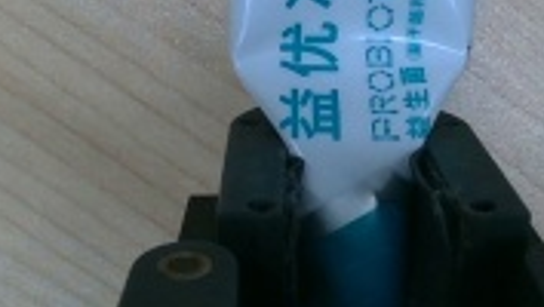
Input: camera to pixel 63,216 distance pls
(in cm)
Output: Somewhere near 12 cm.
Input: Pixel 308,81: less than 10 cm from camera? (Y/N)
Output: Y.
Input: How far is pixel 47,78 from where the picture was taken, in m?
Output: I'd estimate 0.12 m.
